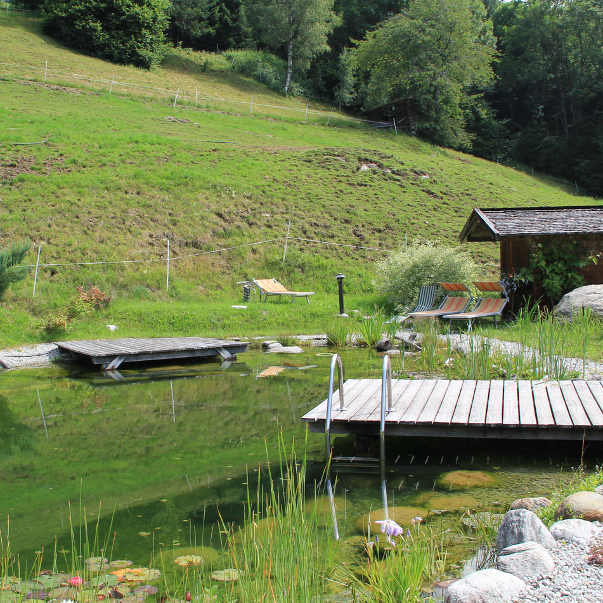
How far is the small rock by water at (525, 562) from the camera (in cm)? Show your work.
Opposite edges: (496, 561), (553, 562)
Physical size: about 28.4 cm
Apparent size = sqrt((553 - 496)^2 + (562 - 561)^2) = 57 px
Focal length: about 650 px
Depth = focal length * physical size / apparent size = 650 * 28.4 / 57 = 323.9 cm
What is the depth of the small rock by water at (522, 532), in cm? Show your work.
Opposite edges: (496, 541), (555, 541)
Physical size: about 32.3 cm
Apparent size = 555 - 496 = 59 px
Depth = focal length * physical size / apparent size = 650 * 32.3 / 59 = 355.8 cm
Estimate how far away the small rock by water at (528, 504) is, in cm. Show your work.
Opposite edges: (510, 505), (552, 503)
Physical size: about 27.7 cm
Apparent size = sqrt((552 - 510)^2 + (505 - 503)^2) = 42 px
Depth = focal length * physical size / apparent size = 650 * 27.7 / 42 = 428.7 cm
